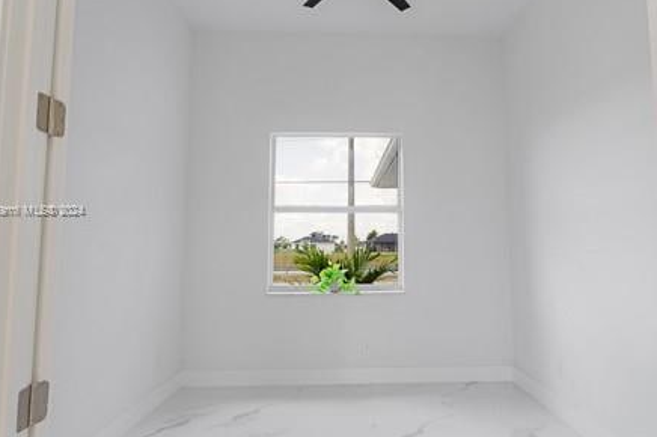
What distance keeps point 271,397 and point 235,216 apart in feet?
4.88

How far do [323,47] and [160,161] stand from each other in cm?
175

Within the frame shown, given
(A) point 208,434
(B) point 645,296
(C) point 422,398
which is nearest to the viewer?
(B) point 645,296

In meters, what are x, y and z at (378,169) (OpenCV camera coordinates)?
(0.47, -0.45, 4.44)

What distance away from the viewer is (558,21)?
10.3 ft

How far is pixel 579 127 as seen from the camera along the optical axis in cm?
286

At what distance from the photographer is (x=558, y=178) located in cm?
318

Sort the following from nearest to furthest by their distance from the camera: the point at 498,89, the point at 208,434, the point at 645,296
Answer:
the point at 645,296, the point at 208,434, the point at 498,89

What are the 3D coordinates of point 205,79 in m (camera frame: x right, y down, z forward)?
(-1.05, -1.21, 4.25)

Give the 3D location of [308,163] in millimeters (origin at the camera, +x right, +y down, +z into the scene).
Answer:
(-179, -504, 4436)

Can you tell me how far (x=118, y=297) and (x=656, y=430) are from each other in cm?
289

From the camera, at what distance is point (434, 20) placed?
155 inches

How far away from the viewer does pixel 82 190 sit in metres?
2.52

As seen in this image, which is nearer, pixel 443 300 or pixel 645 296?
pixel 645 296

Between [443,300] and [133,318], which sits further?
[443,300]

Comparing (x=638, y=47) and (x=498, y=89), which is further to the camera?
(x=498, y=89)

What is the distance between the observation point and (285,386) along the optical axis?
157 inches

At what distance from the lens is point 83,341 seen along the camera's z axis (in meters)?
2.53

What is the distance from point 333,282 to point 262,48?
2.14 m

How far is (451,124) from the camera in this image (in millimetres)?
4204

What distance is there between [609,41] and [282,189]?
279 centimetres

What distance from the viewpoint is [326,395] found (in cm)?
370

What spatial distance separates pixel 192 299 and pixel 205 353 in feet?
1.50
